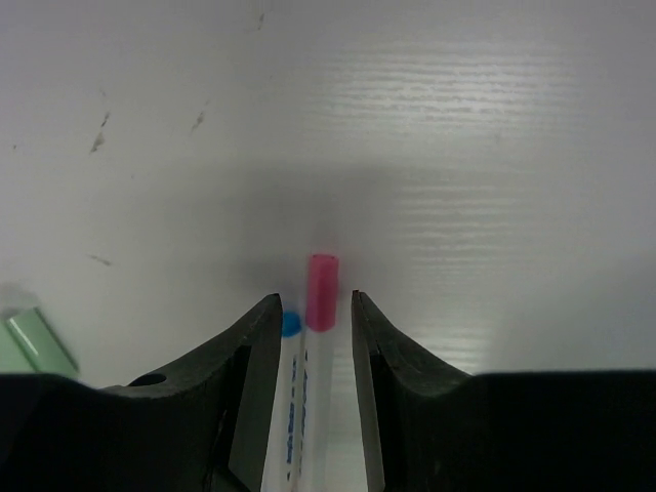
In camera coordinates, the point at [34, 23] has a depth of sixteen centimetres.
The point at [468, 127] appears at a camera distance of fifteen centimetres.
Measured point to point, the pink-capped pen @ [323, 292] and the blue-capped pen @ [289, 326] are two centimetres apart.
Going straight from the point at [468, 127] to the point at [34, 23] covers seventeen centimetres.
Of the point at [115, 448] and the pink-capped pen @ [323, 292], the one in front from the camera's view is the point at [115, 448].
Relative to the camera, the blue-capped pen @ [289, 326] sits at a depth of eighteen centimetres.
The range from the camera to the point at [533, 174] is sixteen centimetres.
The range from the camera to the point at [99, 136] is seventeen centimetres.
